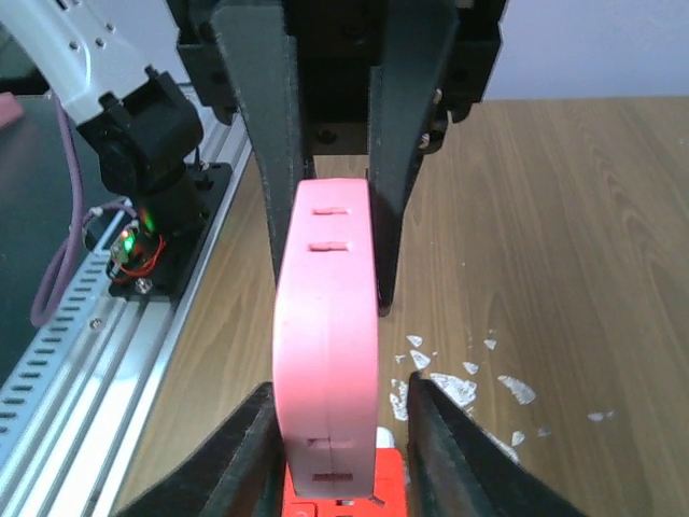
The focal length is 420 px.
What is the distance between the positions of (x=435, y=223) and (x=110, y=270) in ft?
1.039

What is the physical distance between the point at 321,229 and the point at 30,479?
33.5cm

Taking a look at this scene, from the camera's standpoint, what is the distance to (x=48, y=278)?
399 millimetres

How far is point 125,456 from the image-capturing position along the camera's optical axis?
293 millimetres

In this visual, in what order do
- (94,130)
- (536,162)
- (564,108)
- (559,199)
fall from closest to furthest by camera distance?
(94,130)
(559,199)
(536,162)
(564,108)

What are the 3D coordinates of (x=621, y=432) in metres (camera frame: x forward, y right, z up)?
(0.279, 0.185, -0.115)

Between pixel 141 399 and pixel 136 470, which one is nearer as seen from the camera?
pixel 136 470

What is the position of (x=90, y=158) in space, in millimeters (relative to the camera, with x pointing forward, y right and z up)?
(541, -331, 131)

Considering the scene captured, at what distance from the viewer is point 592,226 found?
0.403 m

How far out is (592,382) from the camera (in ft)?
0.993

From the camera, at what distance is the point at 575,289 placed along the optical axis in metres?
0.357

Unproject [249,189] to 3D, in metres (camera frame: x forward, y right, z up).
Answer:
(0.479, -0.110, 0.081)

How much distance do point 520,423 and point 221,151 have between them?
45.0 centimetres

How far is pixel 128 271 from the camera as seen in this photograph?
0.388 m

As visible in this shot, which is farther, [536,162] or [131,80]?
[536,162]

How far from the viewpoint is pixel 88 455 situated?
296 mm

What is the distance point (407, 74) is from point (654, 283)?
357mm

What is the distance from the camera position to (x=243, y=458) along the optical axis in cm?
6.0

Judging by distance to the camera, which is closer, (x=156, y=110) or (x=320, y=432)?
(x=320, y=432)

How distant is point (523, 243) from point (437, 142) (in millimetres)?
275

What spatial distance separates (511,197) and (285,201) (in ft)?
1.272

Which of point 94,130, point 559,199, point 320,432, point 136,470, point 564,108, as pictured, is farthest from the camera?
point 564,108

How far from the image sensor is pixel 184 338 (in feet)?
1.159
